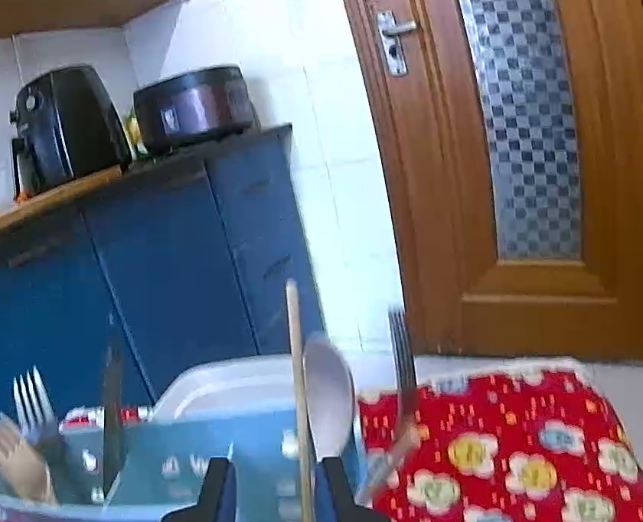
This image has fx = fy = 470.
**Question:** Which sits further from the lens, point [222, 168] or point [128, 472]?
**Answer:** point [222, 168]

**Question:** Point [625, 182] vs point [410, 283], which is nearer the lens?
**Answer:** point [625, 182]

**Question:** Determine whether point [336, 437] or point [393, 142] is closer to the camera.
**Answer:** point [336, 437]

**Question:** Where along the depth axis is point [567, 353], counting from the camera? Answer in m. A rough figure will do.
**Answer:** approximately 1.28 meters

